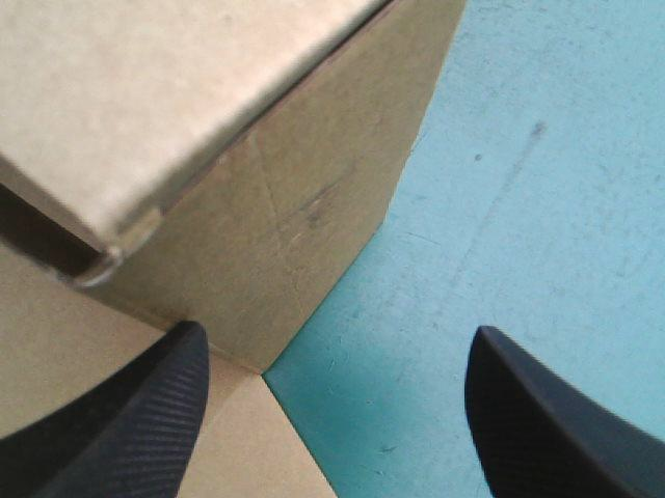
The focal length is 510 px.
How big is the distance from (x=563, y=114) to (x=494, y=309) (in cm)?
11.6

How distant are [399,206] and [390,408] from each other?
10.2 centimetres

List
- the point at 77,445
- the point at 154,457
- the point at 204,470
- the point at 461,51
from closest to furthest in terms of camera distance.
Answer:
the point at 77,445 → the point at 154,457 → the point at 204,470 → the point at 461,51

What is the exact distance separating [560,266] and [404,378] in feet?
0.33

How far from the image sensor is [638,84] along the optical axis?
0.29 m

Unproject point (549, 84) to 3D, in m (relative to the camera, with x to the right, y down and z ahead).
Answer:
(0.122, -0.079, 0.290)

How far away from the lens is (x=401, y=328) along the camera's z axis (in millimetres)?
260

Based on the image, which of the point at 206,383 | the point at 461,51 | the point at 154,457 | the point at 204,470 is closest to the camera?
the point at 154,457

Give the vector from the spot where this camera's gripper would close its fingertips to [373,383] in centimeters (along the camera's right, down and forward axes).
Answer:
(2.0, 4.6, 13.1)

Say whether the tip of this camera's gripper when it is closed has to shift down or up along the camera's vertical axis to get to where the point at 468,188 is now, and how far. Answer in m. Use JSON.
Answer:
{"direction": "up", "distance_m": 0.052}

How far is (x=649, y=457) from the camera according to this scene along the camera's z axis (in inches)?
2.76

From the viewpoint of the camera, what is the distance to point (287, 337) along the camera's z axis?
22.6 cm

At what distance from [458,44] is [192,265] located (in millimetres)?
252

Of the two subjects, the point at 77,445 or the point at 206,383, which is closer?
the point at 77,445

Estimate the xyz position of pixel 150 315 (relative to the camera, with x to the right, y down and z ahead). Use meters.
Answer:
(-0.034, 0.017, 0.097)

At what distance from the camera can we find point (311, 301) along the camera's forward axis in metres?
0.22

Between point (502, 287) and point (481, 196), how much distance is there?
0.05 meters

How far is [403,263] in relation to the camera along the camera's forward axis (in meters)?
0.27

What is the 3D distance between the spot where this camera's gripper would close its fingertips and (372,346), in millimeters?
140

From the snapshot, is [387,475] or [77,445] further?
[387,475]

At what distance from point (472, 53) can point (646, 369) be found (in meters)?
0.19

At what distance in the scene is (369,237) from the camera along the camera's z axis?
24.7 cm

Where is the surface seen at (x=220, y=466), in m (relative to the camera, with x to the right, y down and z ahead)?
(-0.052, 0.114, 0.243)

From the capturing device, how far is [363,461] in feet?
0.81

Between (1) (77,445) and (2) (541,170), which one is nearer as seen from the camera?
(1) (77,445)

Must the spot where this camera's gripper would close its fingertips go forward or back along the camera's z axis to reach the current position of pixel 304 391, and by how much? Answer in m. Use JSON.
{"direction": "forward", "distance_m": 0.130}

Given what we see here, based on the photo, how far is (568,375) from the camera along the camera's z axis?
0.26m
